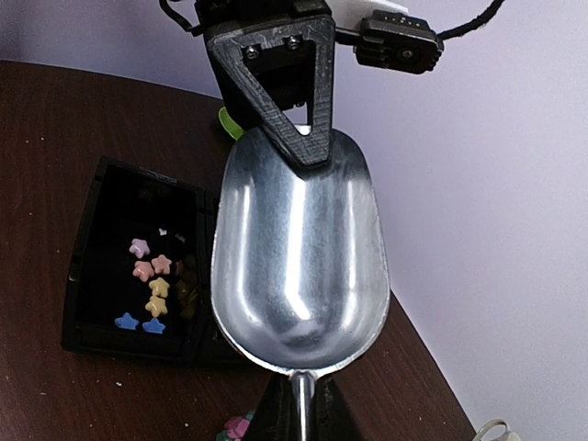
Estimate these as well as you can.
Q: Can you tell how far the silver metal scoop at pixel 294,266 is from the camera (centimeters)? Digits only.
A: 11.4
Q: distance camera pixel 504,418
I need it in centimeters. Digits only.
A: 47.8
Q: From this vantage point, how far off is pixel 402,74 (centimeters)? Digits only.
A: 62.0
